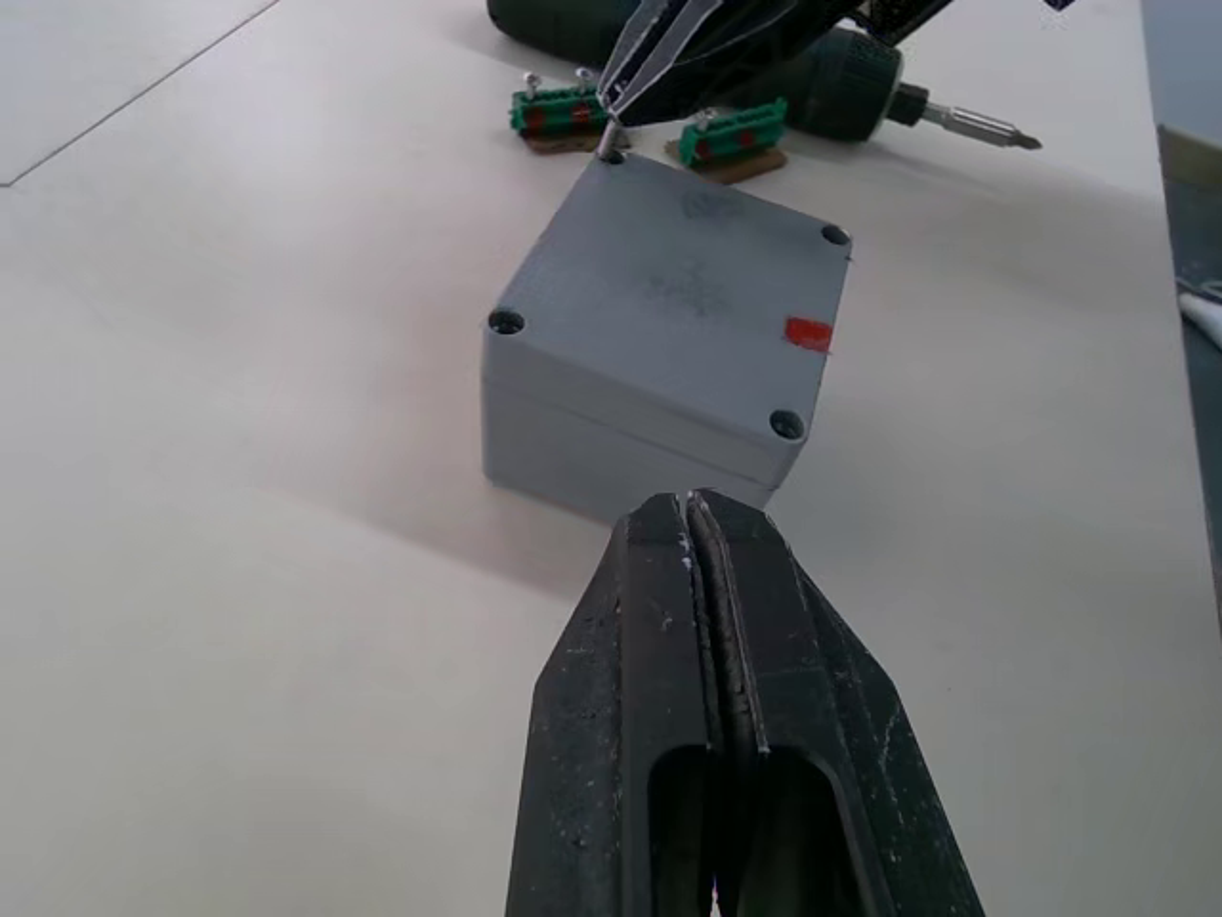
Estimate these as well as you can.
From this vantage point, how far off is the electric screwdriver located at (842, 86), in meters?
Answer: 0.296 meters
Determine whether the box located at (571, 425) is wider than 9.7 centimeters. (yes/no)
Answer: no
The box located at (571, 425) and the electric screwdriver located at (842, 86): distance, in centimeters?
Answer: 21.0 centimeters
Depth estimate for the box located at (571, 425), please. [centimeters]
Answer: 17.4 centimeters
